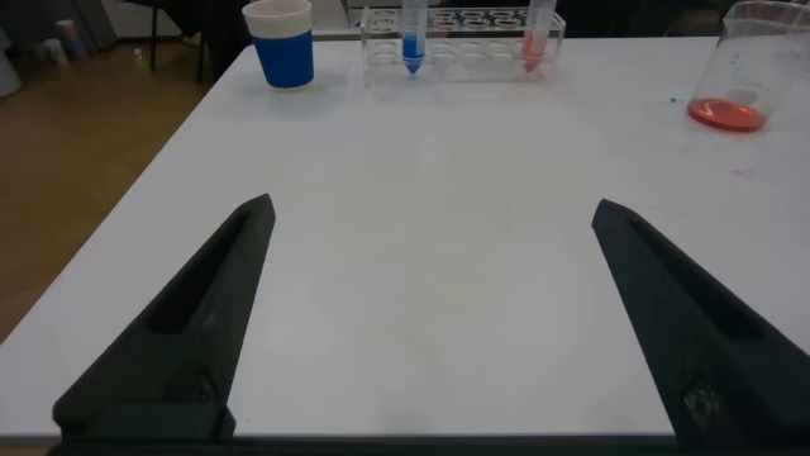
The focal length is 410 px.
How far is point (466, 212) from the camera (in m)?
0.336
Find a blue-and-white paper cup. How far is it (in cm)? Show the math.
Position in the image: (291, 58)
Opposite edges: (255, 45), (312, 42)
Span in the image = sqrt((312 - 255)**2 + (45 - 42)**2) = 57 px
Real span ~ 6.4 cm
Distance = focal length * real span / span in the image = 410 * 6.4 / 57 = 46.0 cm
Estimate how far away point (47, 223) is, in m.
1.412
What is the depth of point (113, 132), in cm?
186.9
